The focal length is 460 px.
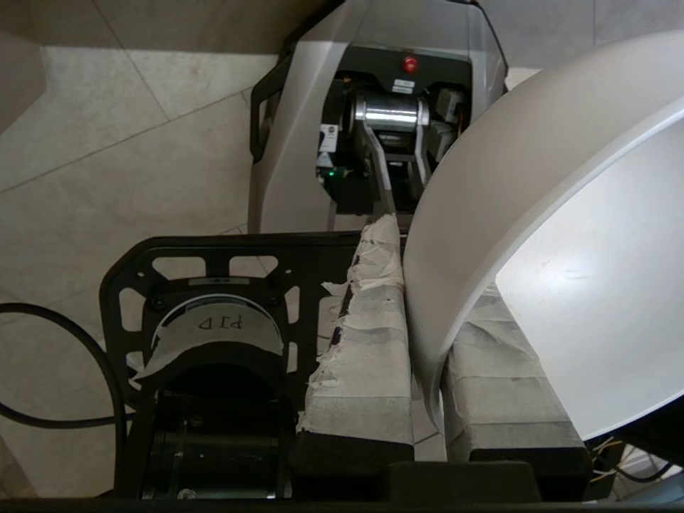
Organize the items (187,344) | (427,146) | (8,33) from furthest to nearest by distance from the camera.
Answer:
(427,146), (8,33), (187,344)

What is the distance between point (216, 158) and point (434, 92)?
1.732 feet

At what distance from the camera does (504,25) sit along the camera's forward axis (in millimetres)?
1074

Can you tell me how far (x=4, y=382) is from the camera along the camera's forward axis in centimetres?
145.0

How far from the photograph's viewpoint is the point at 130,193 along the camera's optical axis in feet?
3.81

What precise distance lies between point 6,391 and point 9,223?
603mm

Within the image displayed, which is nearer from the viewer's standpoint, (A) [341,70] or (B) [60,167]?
(A) [341,70]

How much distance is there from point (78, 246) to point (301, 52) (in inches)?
30.60

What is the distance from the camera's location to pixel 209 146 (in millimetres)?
1120

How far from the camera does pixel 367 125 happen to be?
94.6 centimetres

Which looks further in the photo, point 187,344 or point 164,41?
point 164,41

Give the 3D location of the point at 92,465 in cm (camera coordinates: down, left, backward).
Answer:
(76.9, 91.3, -178.2)

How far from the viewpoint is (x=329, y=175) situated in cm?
105.3

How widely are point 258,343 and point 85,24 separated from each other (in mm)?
924

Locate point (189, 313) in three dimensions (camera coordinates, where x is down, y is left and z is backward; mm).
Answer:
(40, 106, -340)

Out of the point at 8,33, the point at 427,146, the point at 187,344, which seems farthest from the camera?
the point at 427,146

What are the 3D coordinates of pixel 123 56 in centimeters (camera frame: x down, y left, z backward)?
(-40.5, 43.9, -98.8)

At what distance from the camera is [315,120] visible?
0.89 metres

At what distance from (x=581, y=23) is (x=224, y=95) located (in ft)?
2.87

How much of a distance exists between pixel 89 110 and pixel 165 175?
0.658ft

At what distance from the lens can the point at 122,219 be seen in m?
1.20

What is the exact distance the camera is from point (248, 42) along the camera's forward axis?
1.00m

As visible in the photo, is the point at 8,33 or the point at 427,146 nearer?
the point at 8,33
